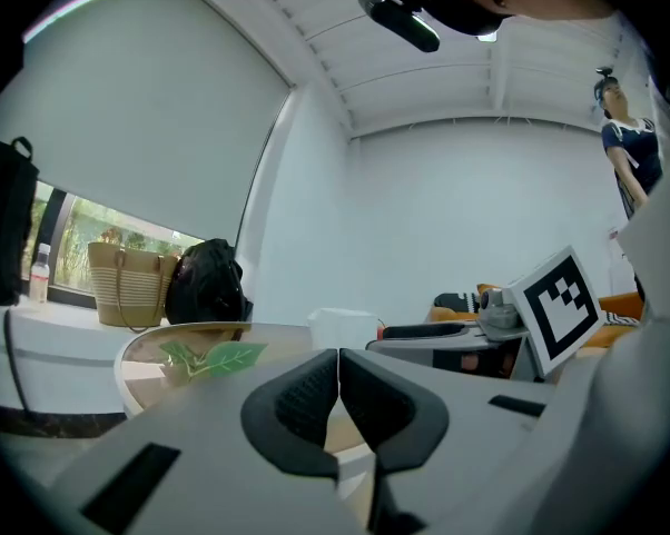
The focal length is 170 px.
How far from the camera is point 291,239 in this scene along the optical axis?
1.016 metres

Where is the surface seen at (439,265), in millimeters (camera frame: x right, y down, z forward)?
(951, -20, 1395)

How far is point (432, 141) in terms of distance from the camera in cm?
169.4

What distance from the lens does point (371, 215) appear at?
182.2 centimetres

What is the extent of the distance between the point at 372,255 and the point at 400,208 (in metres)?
0.600

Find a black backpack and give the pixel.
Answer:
(204, 280)

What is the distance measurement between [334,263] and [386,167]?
144.0cm

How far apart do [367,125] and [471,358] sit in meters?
2.869

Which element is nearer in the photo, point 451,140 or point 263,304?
point 263,304

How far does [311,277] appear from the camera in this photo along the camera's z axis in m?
1.197

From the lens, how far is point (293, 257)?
1.034 m

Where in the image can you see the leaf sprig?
(210,359)

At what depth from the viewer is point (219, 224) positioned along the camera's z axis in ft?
2.644

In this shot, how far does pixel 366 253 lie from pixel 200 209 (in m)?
1.456

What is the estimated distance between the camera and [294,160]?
1.033m

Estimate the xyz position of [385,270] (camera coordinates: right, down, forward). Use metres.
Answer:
(0.495, 0.033, 1.605)

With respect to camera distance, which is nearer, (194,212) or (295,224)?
(194,212)

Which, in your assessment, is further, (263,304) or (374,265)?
(374,265)

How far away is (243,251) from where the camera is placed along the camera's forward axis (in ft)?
2.979
